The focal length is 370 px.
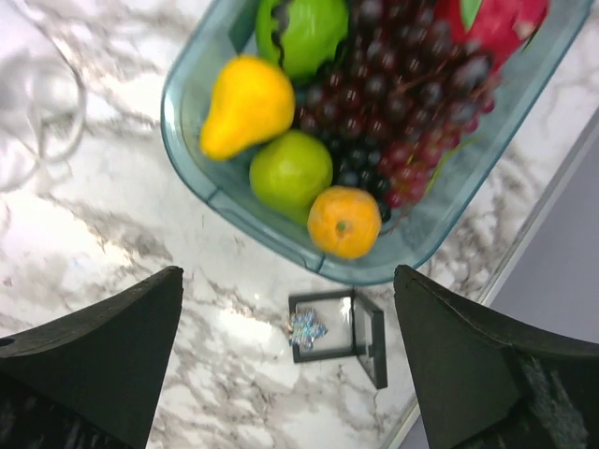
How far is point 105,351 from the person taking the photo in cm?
9.0

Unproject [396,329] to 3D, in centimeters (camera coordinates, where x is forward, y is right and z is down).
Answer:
(39.4, 10.1, 11.1)

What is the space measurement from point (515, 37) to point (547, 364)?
329mm

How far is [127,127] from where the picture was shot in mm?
347

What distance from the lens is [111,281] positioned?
14.05 inches

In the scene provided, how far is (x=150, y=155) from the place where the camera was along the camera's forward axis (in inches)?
13.84

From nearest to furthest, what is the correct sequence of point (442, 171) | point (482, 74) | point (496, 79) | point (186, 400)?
point (482, 74) → point (496, 79) → point (442, 171) → point (186, 400)

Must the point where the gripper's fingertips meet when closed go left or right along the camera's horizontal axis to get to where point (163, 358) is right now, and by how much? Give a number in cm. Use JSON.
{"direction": "left", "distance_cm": 4.2}

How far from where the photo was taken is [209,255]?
36.6 cm

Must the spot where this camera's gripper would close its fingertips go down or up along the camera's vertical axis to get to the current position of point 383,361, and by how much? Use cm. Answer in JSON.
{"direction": "down", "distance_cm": 9.6}

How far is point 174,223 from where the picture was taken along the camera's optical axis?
359 millimetres

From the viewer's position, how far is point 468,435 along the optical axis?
84 millimetres

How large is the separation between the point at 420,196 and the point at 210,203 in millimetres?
189

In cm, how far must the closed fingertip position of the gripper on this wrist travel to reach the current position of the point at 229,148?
17.4

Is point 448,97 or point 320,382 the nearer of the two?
point 448,97

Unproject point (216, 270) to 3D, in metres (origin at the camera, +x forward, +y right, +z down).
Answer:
(0.368, -0.085, 0.044)

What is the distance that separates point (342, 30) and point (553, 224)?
1.021 feet

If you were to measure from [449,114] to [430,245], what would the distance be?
105 mm

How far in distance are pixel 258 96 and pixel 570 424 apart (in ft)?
0.894

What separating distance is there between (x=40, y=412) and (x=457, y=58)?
1.022 feet

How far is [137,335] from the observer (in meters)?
0.107

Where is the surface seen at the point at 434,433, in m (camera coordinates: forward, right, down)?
(0.106, 0.039, 0.061)

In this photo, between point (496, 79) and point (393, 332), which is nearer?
point (496, 79)

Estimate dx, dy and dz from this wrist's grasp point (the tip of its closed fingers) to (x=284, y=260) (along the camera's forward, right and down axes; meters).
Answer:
(0.226, -0.011, 0.015)

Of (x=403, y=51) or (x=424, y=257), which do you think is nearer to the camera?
(x=403, y=51)

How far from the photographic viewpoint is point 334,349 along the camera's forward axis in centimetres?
38.5

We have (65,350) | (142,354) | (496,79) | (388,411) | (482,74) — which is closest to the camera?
(65,350)
